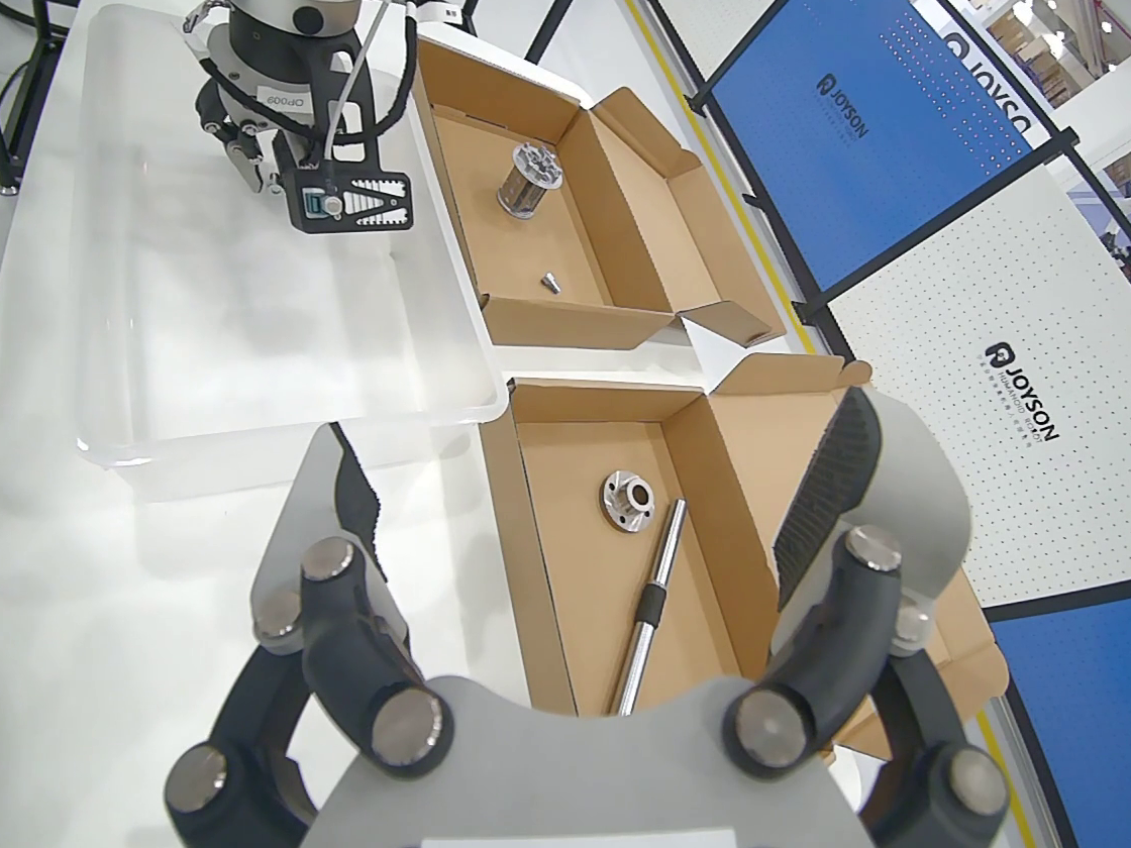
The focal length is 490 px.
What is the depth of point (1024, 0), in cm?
324.8
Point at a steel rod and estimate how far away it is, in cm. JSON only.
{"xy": [655, 599], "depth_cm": 37.4}
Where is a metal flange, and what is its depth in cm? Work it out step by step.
Pixel: (630, 501)
Endpoints: (628, 471), (628, 532)
Size in the image = 532 − 471 = 61 px
Physical size ≈ 5.0 cm
Depth = focal length × physical size ÷ size in the image = 490 × 5.0 ÷ 61 = 40.2 cm
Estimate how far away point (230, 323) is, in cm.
31.9
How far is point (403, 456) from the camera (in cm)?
32.8
